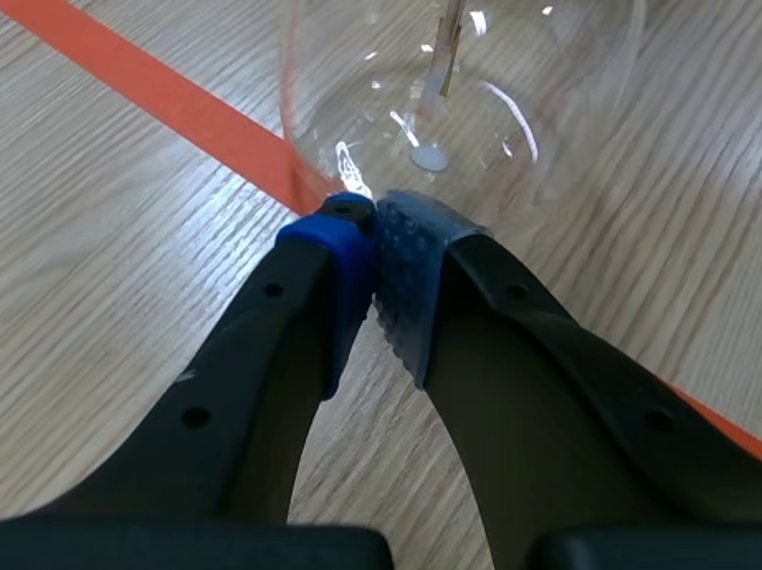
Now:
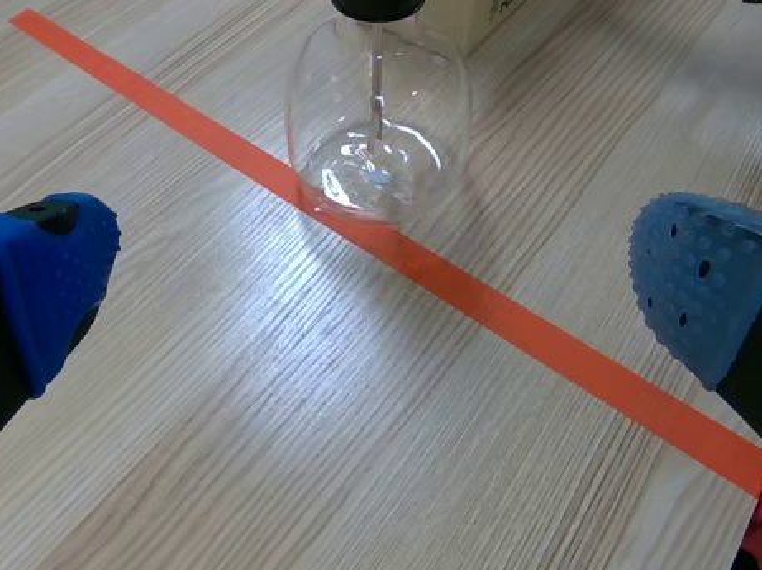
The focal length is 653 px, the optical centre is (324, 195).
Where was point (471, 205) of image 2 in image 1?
[590, 211]
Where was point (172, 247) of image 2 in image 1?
[70, 280]
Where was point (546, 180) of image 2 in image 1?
[703, 169]
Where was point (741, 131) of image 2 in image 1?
out of view
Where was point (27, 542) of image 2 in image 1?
out of view
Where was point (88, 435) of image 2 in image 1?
out of view
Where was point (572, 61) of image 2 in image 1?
out of view
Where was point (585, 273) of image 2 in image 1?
out of view
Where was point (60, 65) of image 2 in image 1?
out of view
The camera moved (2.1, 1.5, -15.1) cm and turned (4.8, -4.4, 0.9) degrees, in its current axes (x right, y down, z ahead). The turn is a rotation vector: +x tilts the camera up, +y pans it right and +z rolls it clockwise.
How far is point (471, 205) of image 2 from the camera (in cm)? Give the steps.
In image 1: (590, 211)
Lens distortion: small
Without the rotation = (590, 211) rotated by (-4.8, 4.4, -0.9) degrees = (653, 263)
Parallax in x = 653 − 471 = 182 px
Pixels from centre = 653 − 324 = 329 px
Depth = (focal length × move right − pixels from centre × move ahead) / parallax = (653 × 2.1 − 329 × (-15.1)) / 182 = (1371.3 − (-4967.9)) / 182 = 6339.2 / 182 = 34.8 cm
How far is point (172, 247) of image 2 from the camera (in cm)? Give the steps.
In image 1: (70, 280)
Lens distortion: small
Without the rotation = (70, 280) rotated by (-4.8, 4.4, -0.9) degrees = (125, 337)
Parallax in y = 337 − 247 = 90 px
Pixels from centre = 337 − 195 = 142 px
Depth = (focal length × move down − pixels from centre × move ahead) / parallax = (653 × 1.5 − 142 × (-15.1)) / 90 = (979.5 − (-2144.2)) / 90 = 3123.7 / 90 = 34.7 cm
